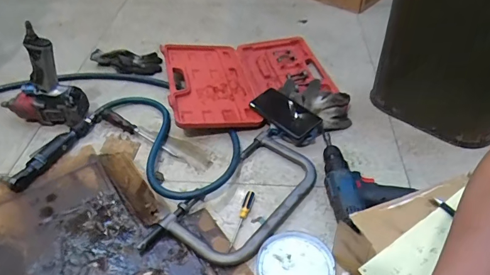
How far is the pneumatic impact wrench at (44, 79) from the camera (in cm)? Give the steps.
Edge pixels: (48, 39), (25, 120)
True size across the view ~ 18.2 cm
Apparent size = sqrt((48 - 25)**2 + (120 - 39)**2) = 84 px
Focal length ~ 390 px
Distance from the camera = focal length * true size / apparent size = 390 * 18.2 / 84 = 84.5 cm
